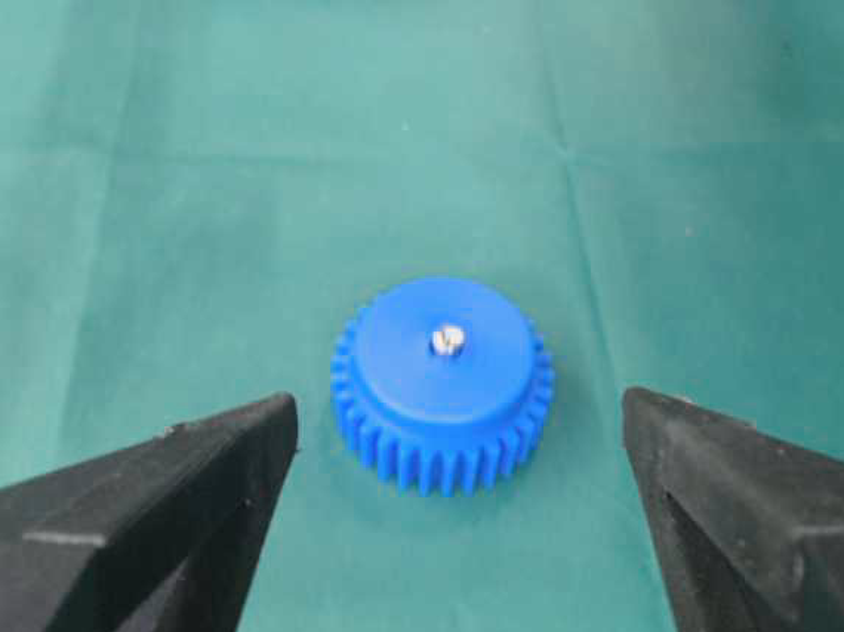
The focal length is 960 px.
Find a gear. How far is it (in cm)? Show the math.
Location: (440, 369)
Edges: (332, 387), (553, 387)
Apparent size = 553 − 332 = 221 px
Physical size ≈ 8.7 cm
Depth = focal length × physical size ÷ apparent size = 960 × 8.7 ÷ 221 = 37.8 cm
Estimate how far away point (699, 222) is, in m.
0.48
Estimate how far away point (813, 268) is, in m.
0.47
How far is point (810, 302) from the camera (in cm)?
45.7
